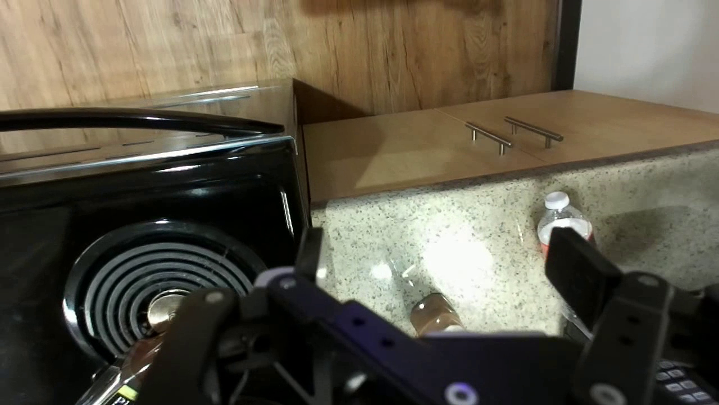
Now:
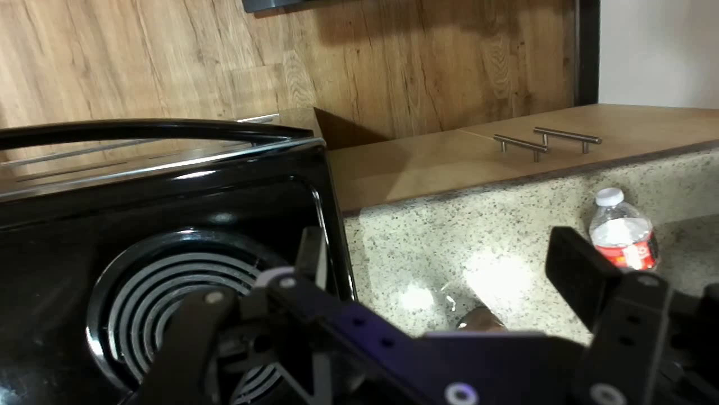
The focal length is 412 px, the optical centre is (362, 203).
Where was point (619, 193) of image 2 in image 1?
[565, 198]
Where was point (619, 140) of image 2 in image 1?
[581, 136]
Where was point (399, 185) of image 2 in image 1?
[369, 172]
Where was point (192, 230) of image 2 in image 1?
[165, 221]
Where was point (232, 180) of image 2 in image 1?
[204, 177]
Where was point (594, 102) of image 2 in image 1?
[569, 88]
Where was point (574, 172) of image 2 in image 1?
[529, 174]
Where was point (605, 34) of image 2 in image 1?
[585, 21]
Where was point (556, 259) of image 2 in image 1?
on the gripper
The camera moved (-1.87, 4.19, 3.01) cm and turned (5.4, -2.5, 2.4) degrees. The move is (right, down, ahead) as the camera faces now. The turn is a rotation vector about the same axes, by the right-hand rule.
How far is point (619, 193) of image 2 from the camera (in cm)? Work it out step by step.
Match in image 1: (565, 198)
Lens distortion: small
With the camera's turn undone = (565, 198) rotated by (-5.4, 2.5, -2.4) degrees = (589, 228)
Parallax in y = 228 − 193 = 35 px
Pixels from centre = 228 − 203 = 25 px
Depth = (focal length × move down − pixels from centre × move ahead) ÷ parallax = (412 × 4.19 − 25 × 3.01) ÷ 35 = (1726.28 − 75.25) ÷ 35 = 1651.03 ÷ 35 = 47.2 cm
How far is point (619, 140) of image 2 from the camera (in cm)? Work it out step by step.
Match in image 1: (581, 136)
Lens distortion: small
With the camera's turn undone = (581, 136) rotated by (-5.4, 2.5, -2.4) degrees = (600, 165)
Parallax in y = 165 − 140 = 25 px
Pixels from centre = 165 − 203 = -38 px
Depth = (focal length × move down − pixels from centre × move ahead) ÷ parallax = (412 × 4.19 − (-38) × 3.01) ÷ 25 = (1726.28 − (-114.38)) ÷ 25 = 1840.66 ÷ 25 = 73.6 cm
